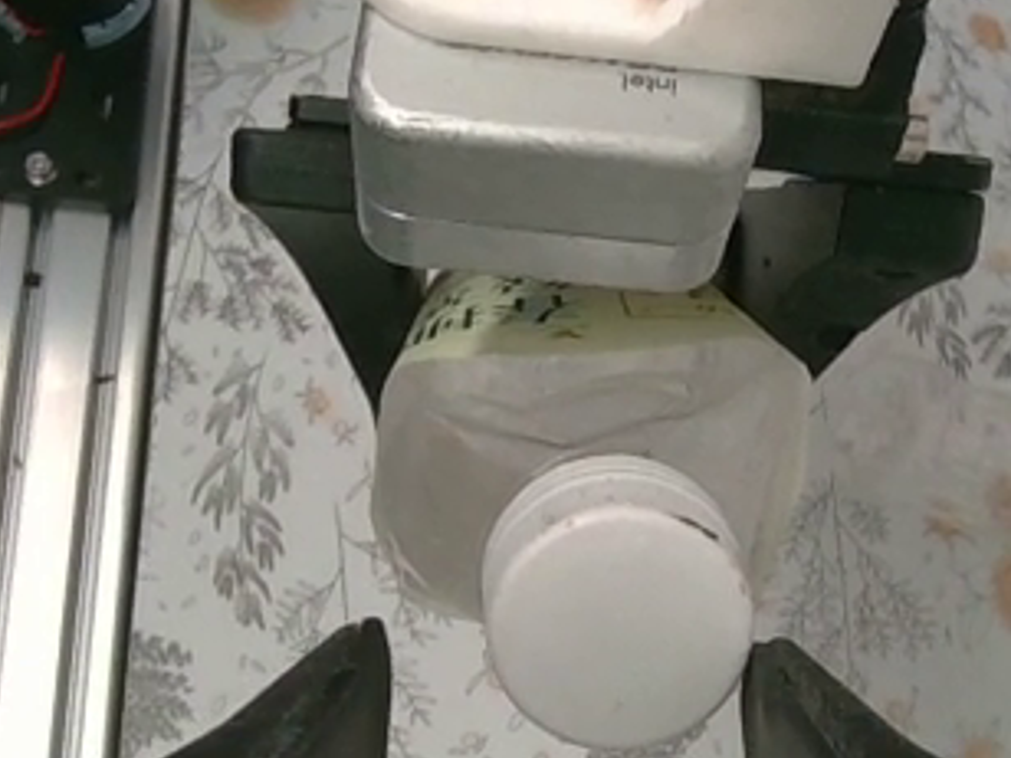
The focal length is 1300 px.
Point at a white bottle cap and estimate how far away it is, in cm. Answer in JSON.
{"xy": [618, 602], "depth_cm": 13.9}
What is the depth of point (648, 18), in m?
0.128
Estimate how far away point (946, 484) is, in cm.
57.7
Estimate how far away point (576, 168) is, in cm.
13.1
